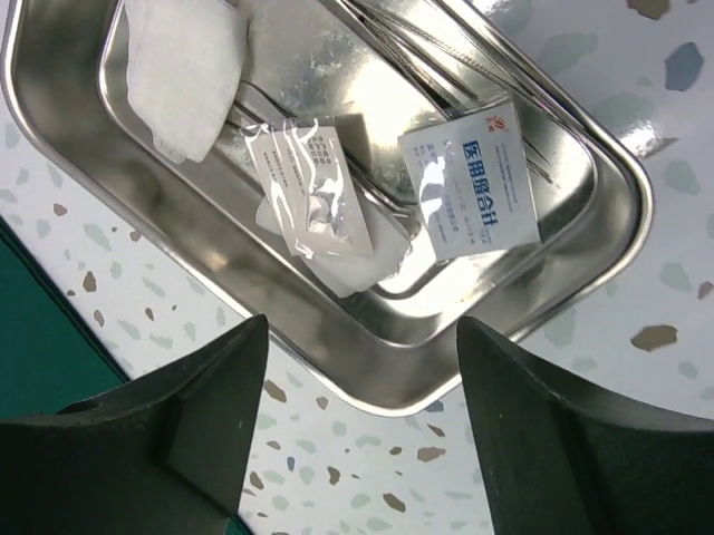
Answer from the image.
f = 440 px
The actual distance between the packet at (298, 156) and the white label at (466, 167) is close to 0.072 m.
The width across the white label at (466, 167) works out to 0.047 m.
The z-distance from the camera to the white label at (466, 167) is 0.182 m.
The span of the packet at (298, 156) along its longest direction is 0.066 m.
